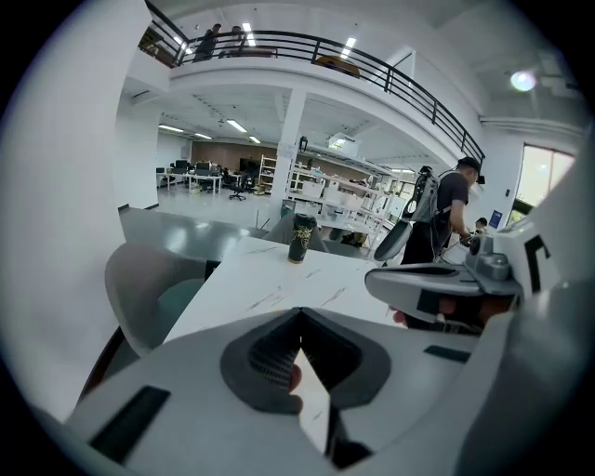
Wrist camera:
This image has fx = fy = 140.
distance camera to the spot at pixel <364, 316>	378 mm
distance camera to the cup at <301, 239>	499 mm
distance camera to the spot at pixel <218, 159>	4964 mm
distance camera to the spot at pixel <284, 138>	1784 mm
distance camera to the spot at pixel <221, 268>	434 mm
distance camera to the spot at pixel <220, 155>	4913 mm
